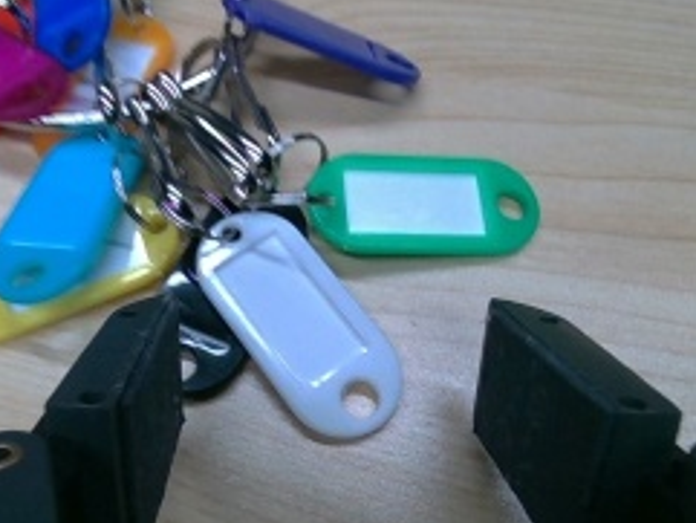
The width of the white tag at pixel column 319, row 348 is 2.1 cm.
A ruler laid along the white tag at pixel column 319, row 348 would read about 4.8 cm.
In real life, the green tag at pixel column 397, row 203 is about 4.8 cm long.
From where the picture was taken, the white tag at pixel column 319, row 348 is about 11.3 cm away.
